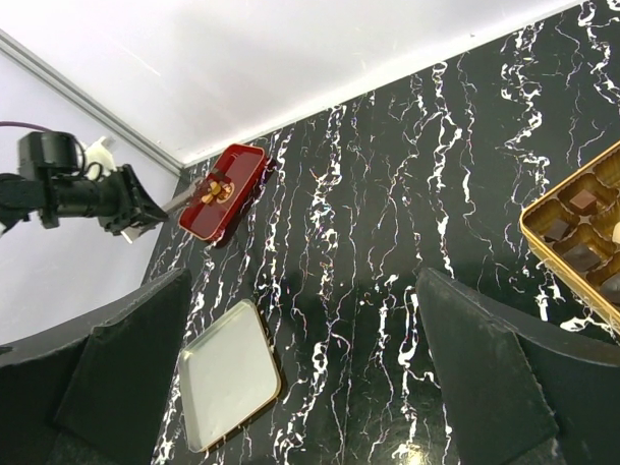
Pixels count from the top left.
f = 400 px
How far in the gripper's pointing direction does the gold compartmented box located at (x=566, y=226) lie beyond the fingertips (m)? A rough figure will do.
Roughly 0.19 m ahead of the tips.
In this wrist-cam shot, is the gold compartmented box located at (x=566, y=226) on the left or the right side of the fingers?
From what I can see, right.
